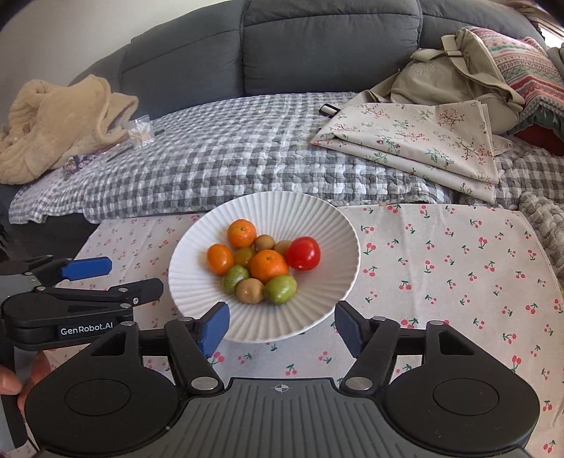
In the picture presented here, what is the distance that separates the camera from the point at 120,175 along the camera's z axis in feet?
1.603

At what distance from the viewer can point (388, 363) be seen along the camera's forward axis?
6.6 centimetres

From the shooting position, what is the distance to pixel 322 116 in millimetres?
532

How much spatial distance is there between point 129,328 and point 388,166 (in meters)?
0.388

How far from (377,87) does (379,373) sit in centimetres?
76.4

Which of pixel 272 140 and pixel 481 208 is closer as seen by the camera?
pixel 481 208

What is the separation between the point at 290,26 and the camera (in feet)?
2.048

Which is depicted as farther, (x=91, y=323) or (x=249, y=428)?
(x=91, y=323)

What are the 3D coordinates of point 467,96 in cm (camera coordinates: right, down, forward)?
(40.1, -32.1, 39.9)

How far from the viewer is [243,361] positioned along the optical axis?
0.798 ft

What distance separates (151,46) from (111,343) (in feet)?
3.982

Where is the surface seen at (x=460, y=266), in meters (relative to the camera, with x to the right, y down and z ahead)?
(0.212, 0.026, 0.261)

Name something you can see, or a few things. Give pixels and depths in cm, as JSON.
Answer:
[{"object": "cherry-print cloth", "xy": [440, 264], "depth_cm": 27.3}, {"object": "red tomato", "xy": [302, 253], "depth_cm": 27.6}, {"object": "white ribbed plate", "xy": [282, 208], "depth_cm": 35.1}]

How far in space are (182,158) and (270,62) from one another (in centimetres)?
50.0

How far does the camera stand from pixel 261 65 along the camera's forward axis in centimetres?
70.9

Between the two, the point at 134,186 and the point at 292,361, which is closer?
the point at 292,361

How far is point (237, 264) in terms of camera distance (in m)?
0.292

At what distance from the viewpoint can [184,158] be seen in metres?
0.458
